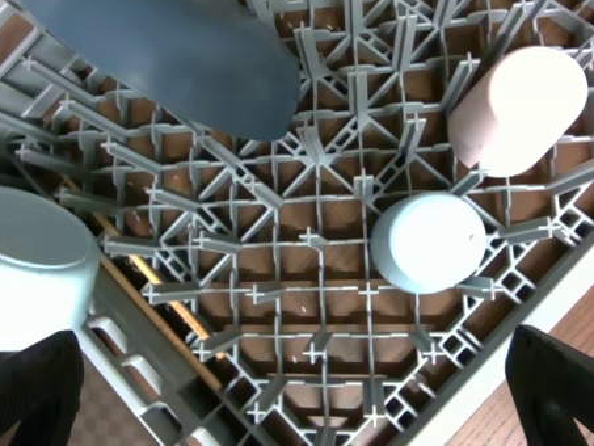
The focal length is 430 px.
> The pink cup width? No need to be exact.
0.06 m.
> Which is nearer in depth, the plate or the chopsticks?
The plate.
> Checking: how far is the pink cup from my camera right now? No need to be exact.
0.26 m.
